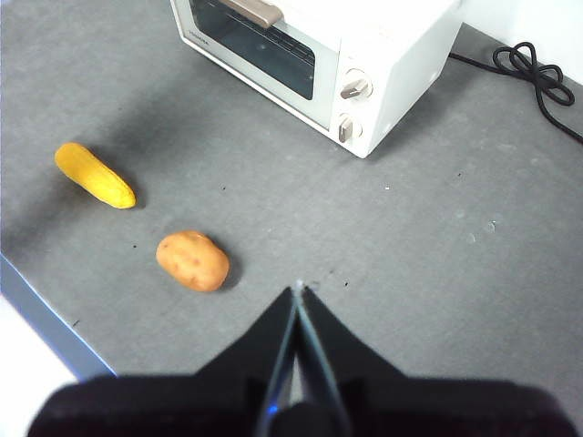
I'd like to know the width of the yellow corn cob.
[1] 26.2 cm
[2] 7.5 cm
[3] 14.0 cm
[4] 4.0 cm

4

Would you say the oven or the yellow corn cob is farther from the camera?
[1] the yellow corn cob
[2] the oven

1

